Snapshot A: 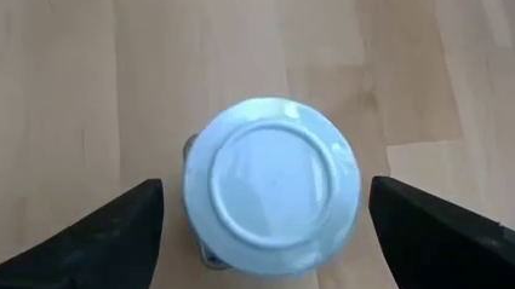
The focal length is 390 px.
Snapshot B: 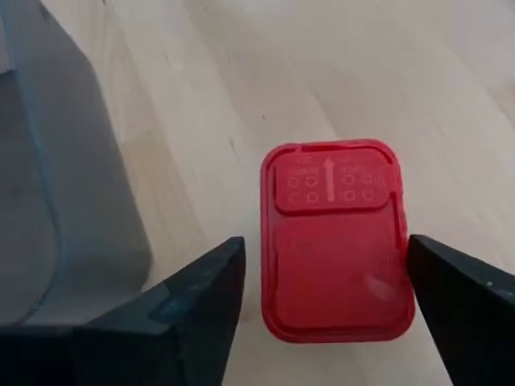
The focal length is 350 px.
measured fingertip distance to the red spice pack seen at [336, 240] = 0.5 cm
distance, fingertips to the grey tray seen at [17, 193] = 21.3 cm
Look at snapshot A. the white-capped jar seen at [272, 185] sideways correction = 0.1 cm to the right
